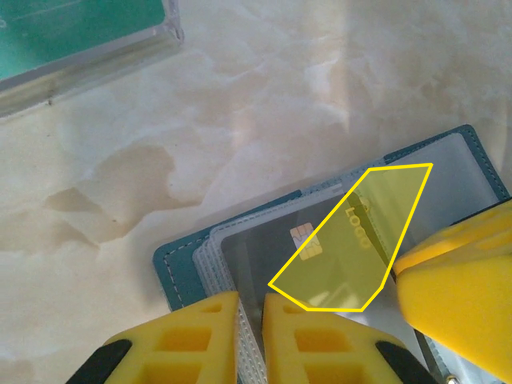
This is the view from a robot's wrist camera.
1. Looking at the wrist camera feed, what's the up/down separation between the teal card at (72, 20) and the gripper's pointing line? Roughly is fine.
up 8 centimetres
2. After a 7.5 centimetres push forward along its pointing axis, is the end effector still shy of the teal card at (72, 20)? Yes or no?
no
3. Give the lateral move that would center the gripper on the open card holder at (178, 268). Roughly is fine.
left 2 centimetres
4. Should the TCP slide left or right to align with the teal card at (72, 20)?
left
